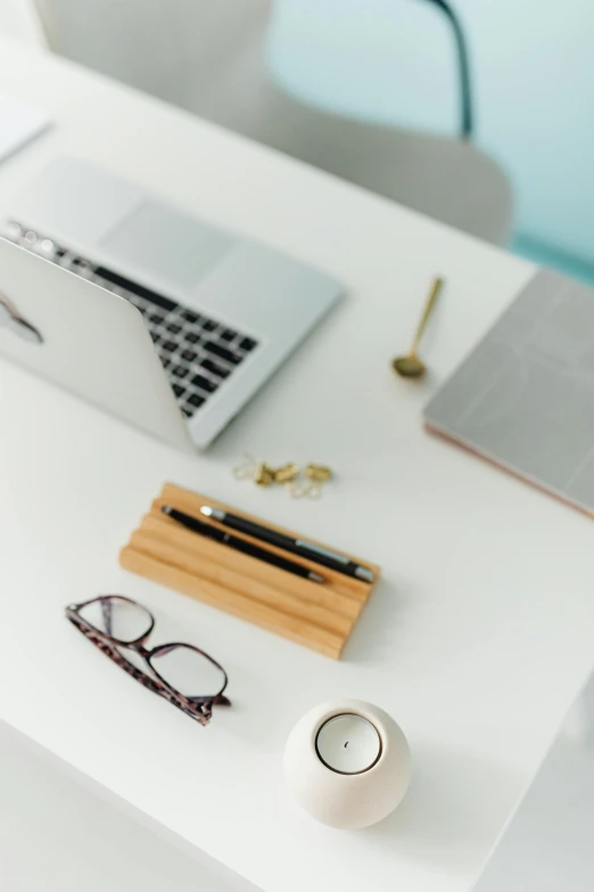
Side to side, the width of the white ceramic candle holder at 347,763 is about 80 mm.
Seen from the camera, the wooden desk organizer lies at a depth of 989 mm.
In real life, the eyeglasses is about 133 mm long.
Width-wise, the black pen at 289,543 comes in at 9 mm.
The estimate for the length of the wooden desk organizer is 171 mm.
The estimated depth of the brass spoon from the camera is 1137 mm.
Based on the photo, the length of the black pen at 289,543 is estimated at 135 mm.
